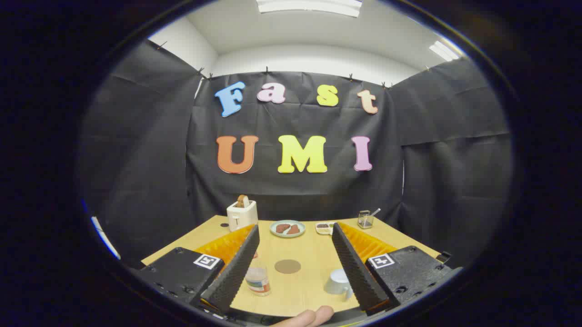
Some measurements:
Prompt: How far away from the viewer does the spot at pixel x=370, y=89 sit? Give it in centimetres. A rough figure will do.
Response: 112

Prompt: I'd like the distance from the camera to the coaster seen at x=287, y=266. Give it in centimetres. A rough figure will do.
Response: 43

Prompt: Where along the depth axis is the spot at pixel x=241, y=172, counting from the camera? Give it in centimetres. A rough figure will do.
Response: 101

